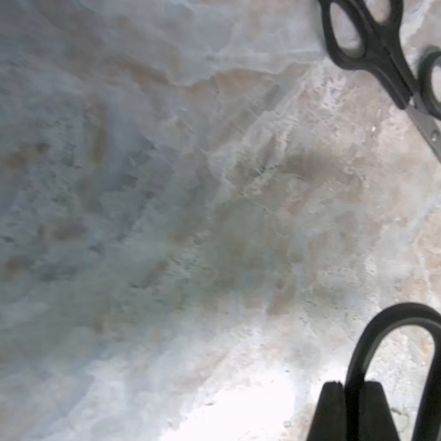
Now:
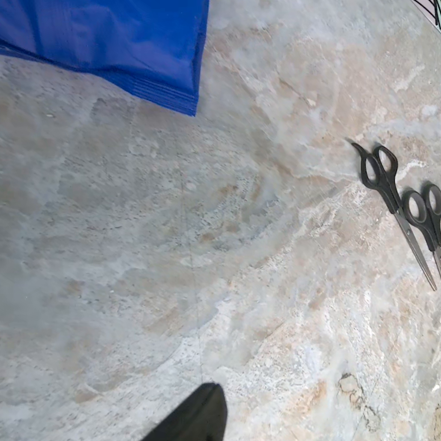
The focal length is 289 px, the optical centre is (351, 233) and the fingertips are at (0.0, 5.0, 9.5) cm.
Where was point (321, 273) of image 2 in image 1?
[279, 255]
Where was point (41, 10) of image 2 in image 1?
out of view
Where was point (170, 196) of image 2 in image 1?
out of view
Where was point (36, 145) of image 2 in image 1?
out of view
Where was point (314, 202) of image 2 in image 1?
[237, 130]
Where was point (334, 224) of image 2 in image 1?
[289, 162]
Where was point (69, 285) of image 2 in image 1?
out of view
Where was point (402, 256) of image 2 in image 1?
[427, 181]
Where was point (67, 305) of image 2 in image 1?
out of view
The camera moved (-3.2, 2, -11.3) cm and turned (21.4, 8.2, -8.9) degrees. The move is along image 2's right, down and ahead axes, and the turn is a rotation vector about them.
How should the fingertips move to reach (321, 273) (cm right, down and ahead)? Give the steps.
Same point in image 1: (279, 255)
Lens distortion: small
Without the rotation = (279, 255) rotated by (-21.4, -8.2, 8.9) degrees = (211, 359)
Shift in x = 211 - 321 = -110 px
Pixels from centre = 211 - 351 = -140 px
Depth = (focal length * move right - pixels from centre * move ahead) / shift = (289 * (-3.2) - (-140) * (-11.3)) / (-110) = (-924.8 - 1582) / (-110) = -2506.8 / (-110) = 22.8 cm
Right of the camera = (x - centre x) * depth / focal length = (321 - 351) * 22.8 / 289 = -2.4 cm
Down from the camera = (y - centre y) * depth / focal length = (273 - 233) * 22.8 / 289 = 3.2 cm
From the fingertips = (right, down, depth) - fingertips = (-2.4, 3.2, 22.8) - (0.0, 5.0, 9.5) = (-2.4, -1.8, 13.3) cm
Between the fingers? no
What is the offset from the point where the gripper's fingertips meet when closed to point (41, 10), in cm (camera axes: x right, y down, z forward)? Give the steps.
Same point in image 1: out of view, so can't triangulate
Depth by eye: about 13.5 cm
Right of the camera: about -14.5 cm
Down from the camera: about -9.8 cm
From the fingertips = (right, down, depth) - fingertips = (-14.5, -9.8, 13.5) - (0.0, 5.0, 9.5) = (-14.5, -14.8, 4.0) cm
Between the fingers? no
